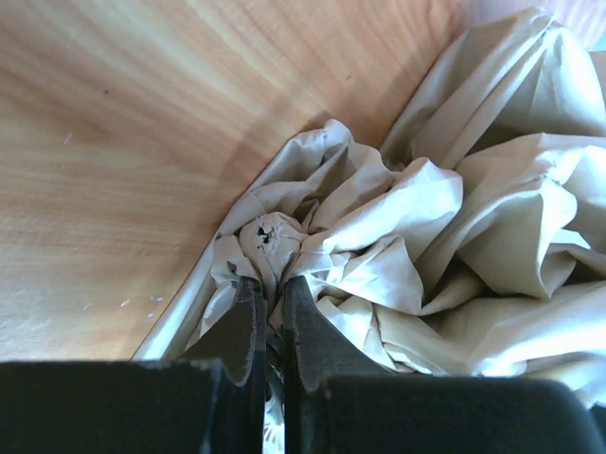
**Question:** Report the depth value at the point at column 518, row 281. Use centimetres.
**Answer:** Roughly 15.9 centimetres from the viewpoint.

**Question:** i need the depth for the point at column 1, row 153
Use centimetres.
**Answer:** I'd say 7.4 centimetres.

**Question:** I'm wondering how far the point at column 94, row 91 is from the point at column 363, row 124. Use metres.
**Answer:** Roughly 0.127 metres.

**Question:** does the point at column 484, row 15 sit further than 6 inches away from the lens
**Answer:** Yes.

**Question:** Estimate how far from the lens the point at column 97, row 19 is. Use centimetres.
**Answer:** I'd say 7.3 centimetres.

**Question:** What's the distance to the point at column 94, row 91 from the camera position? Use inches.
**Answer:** Depth: 3.2 inches.

